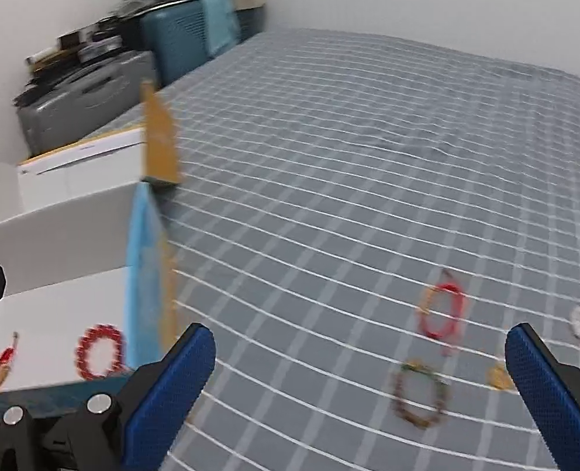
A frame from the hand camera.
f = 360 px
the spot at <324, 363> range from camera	33.3 centimeters
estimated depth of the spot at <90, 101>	87.4 centimeters
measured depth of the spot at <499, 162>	58.7 centimeters
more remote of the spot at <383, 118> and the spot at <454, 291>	The spot at <383, 118>
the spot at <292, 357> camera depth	34.3 centimeters
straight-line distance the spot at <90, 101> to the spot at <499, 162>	104.7 centimeters
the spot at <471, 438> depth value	25.1 centimeters
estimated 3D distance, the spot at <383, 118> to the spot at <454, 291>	48.7 centimeters
